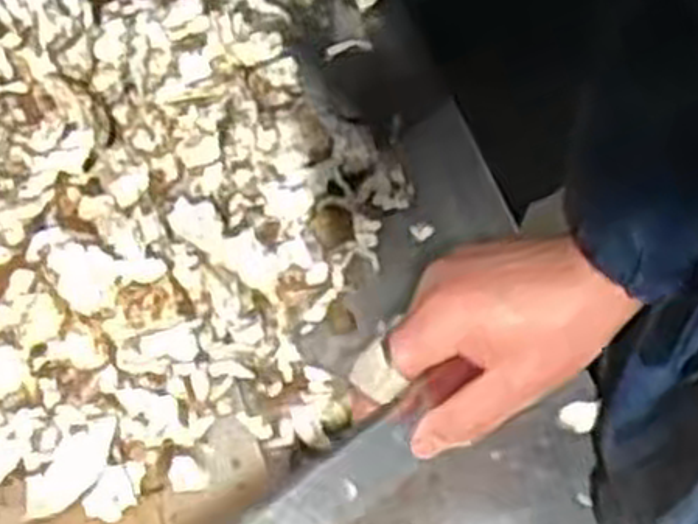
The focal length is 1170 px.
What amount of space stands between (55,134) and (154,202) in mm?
83

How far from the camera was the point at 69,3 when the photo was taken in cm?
75.0

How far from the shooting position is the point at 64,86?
0.706 meters

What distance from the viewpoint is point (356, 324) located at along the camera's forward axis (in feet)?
2.233

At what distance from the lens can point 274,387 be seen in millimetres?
654

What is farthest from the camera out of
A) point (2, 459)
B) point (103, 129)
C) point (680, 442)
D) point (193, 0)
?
point (193, 0)

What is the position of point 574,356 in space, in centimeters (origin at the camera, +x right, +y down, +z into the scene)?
(9.6, 4.1, 51.1)

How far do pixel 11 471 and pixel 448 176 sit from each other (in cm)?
31.1

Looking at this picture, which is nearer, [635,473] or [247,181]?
[635,473]

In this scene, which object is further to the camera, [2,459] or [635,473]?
[2,459]

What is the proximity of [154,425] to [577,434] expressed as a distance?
23.0 centimetres

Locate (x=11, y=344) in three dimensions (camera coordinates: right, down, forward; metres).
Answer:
(-0.183, 0.045, 0.625)

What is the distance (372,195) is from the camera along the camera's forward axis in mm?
713

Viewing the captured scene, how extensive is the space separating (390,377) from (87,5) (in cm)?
36.3

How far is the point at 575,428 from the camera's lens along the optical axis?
647 mm

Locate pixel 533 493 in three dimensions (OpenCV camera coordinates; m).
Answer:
(0.098, 0.123, 0.633)

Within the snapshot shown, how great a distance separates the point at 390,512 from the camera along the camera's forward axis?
61.8cm

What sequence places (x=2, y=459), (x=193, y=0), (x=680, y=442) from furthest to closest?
1. (x=193, y=0)
2. (x=2, y=459)
3. (x=680, y=442)

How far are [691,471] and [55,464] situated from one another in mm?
323

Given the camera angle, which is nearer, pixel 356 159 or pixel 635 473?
pixel 635 473

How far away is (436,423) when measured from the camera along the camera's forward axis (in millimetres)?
524

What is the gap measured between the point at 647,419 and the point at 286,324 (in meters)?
0.210

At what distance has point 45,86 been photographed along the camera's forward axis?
0.708 metres
